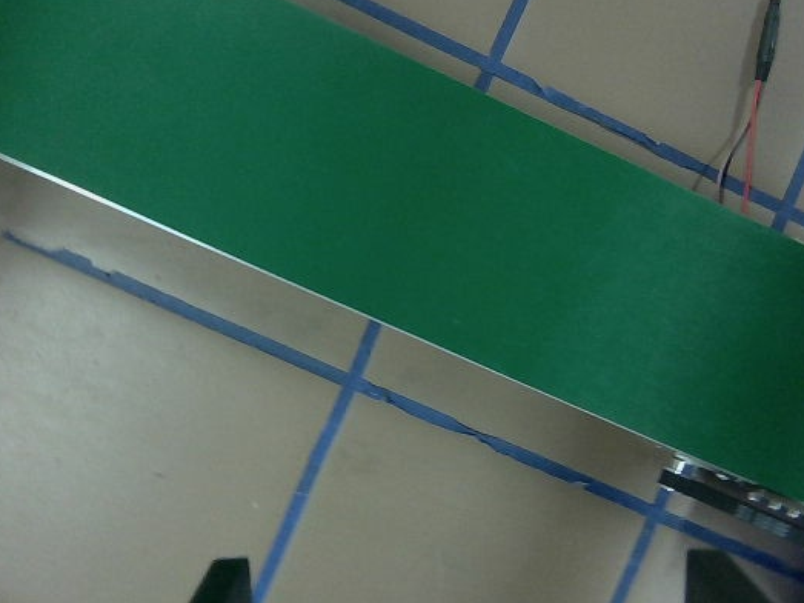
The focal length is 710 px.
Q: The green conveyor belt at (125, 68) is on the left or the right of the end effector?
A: It's left for the green conveyor belt.
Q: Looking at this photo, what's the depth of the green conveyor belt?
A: About 40.6 cm.
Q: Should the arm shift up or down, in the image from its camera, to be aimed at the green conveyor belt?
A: The gripper should go up.
